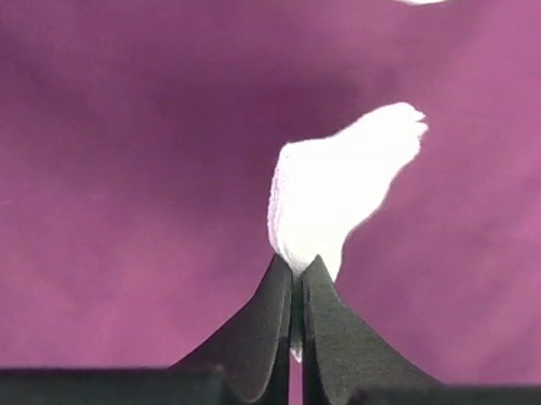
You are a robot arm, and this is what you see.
Tell me how far into the scene the crumpled gauze square at x=336, y=185 sits, measured from the camera. I need it in m. Round it.

0.15 m.

Which one is more distant from the lens: the purple cloth at x=49, y=134 or the point at x=329, y=374?

The purple cloth at x=49, y=134.

Compute the depth of the point at x=300, y=227 in camera coordinates. I need it in m. Round it.

0.14 m.

i need the depth for the point at x=58, y=170
I need it in m. Round it.

0.17 m.

the depth at the point at x=478, y=290, in m? Round it.

0.26 m.

How far is the point at x=306, y=16 from me, looking through this camera, in m? Round it.

0.16 m.

Has the point at x=306, y=29 got more than 0.4 m of space between it and the camera? Write 1 for yes and 0 for no.

0

What distance is the point at x=22, y=15 from the camera at, in m? Round it.

0.14 m.

